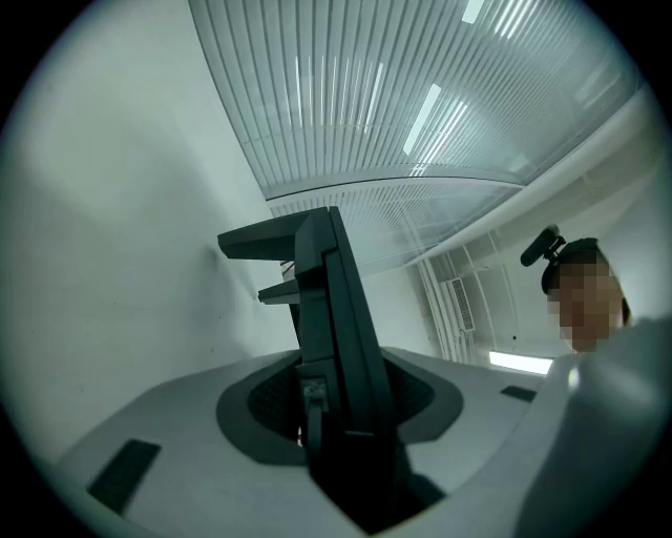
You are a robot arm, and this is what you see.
estimated 3D distance, the point at 259,350 to the point at 215,181 (m) = 0.210
the point at 259,350 z distance from camera (m) = 0.164
the point at 374,296 camera range (m) = 2.523
camera range to the point at 354,214 (m) = 0.665
the point at 441,327 camera distance (m) = 2.217
distance camera to the point at 392,198 (m) = 0.606
the point at 215,181 distance from viewpoint (m) = 0.151
